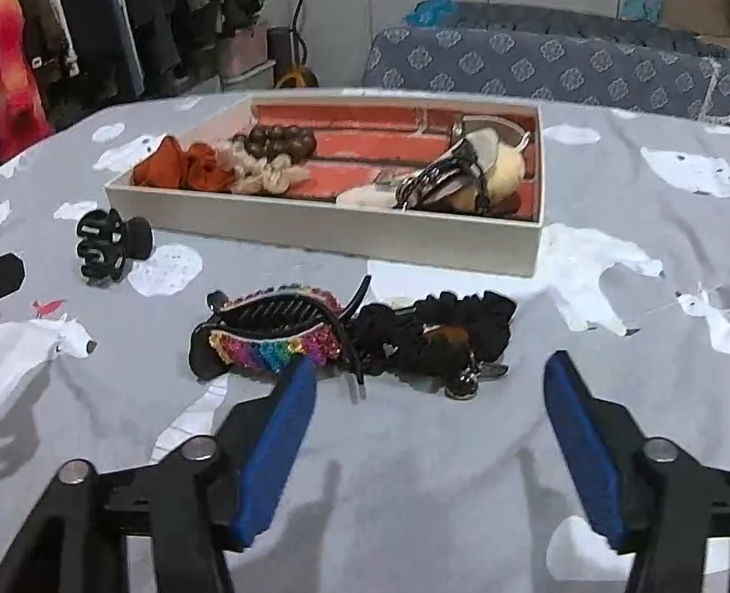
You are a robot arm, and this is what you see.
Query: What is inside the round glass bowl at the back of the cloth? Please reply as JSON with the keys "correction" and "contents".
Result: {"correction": "It is a shallow rectangular tray, not a round glass bowl.", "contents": ["rust-orange fabric item", "beige fabric item", "brown beaded item", "pale yellow and white item with dark strands"]}
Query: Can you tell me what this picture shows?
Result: A gripper with blue-padded fingers reaches over a grey cloth with white animal prints, where hair accessories lie in front of a shallow tray holding more small items.
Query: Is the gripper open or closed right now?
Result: The gripper is open.
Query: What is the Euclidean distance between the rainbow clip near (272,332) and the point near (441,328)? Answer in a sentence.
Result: I get 7.2 centimetres.
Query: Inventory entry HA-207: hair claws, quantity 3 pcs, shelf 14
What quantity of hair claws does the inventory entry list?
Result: 3 pcs
